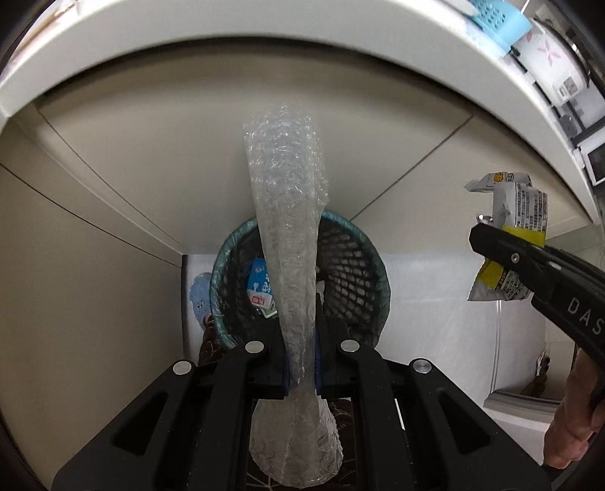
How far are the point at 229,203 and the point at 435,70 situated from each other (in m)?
0.31

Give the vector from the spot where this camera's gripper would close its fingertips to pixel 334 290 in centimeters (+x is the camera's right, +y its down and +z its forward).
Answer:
(7.7, 6.0, 38.5)

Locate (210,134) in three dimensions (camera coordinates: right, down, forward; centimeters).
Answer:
(-7.9, -10.1, 17.8)

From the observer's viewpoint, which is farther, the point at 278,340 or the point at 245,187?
the point at 245,187

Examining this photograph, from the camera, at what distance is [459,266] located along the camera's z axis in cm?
102.0

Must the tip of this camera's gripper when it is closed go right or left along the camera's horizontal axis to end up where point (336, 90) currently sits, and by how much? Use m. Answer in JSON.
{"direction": "right", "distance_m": 0.026}

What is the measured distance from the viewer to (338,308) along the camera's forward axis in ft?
1.58

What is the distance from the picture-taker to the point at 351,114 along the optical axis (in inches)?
6.41

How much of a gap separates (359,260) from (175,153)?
1.076ft

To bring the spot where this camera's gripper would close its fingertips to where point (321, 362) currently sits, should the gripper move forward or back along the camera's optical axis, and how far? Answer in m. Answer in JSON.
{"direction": "back", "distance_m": 0.058}

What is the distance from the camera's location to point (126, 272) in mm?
352

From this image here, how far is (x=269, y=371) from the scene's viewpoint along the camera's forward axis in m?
0.07

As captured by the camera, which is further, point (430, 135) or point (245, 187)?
point (245, 187)

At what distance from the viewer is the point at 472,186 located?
14.2 cm

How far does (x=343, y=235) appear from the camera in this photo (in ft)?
1.28

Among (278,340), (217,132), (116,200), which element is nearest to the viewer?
(278,340)

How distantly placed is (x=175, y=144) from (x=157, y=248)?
1.350 feet

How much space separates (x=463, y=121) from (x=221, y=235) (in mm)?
489

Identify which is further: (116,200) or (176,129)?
(116,200)

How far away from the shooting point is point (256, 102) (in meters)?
0.15

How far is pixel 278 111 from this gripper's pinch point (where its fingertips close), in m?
0.14

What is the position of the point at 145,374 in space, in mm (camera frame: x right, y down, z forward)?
(-347, 283, 382)

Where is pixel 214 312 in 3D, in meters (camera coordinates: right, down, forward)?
(-0.123, 0.091, 0.309)

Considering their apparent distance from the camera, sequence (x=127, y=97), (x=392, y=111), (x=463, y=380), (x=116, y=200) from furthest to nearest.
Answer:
(x=463, y=380)
(x=116, y=200)
(x=392, y=111)
(x=127, y=97)

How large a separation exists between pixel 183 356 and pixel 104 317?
0.49m

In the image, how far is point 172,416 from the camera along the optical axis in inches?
1.68

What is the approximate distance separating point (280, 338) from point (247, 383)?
2.5cm
